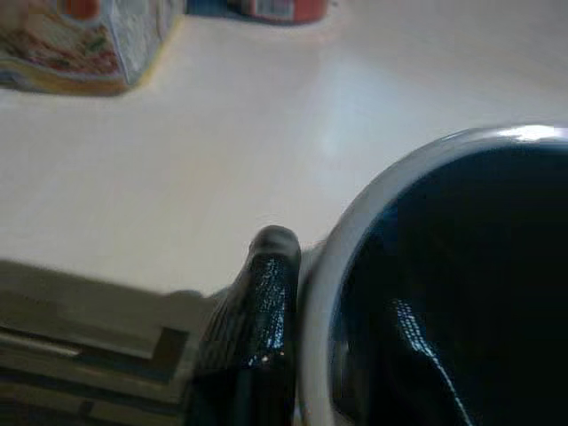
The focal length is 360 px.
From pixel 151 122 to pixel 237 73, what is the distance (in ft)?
0.245

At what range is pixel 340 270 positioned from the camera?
0.232ft

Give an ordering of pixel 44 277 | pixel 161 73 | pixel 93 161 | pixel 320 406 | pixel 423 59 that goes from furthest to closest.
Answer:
1. pixel 423 59
2. pixel 161 73
3. pixel 93 161
4. pixel 44 277
5. pixel 320 406

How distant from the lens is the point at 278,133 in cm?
20.8

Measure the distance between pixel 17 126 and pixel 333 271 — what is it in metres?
0.196

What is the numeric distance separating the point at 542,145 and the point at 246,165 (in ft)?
0.428

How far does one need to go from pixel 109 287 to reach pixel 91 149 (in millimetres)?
79

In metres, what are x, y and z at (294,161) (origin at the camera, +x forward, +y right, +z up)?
(0.194, 0.004, 0.027)

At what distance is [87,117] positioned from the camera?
19.7cm

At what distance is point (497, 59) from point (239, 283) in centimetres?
33.2

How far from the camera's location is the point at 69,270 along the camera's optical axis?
0.142 m

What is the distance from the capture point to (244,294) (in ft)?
0.232

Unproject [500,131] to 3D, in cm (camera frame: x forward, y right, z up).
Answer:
(8.9, 5.3, 2.0)

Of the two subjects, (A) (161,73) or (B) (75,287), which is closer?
(B) (75,287)

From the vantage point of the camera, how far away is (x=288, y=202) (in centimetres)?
17.4

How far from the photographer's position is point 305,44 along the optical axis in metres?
0.283

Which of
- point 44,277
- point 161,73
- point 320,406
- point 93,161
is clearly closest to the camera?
point 320,406

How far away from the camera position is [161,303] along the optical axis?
0.143 m

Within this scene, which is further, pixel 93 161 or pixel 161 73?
pixel 161 73

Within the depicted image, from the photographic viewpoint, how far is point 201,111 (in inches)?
8.42

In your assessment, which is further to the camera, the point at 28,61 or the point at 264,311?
the point at 28,61

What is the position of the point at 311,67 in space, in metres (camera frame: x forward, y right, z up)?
(0.262, 0.019, 0.104)
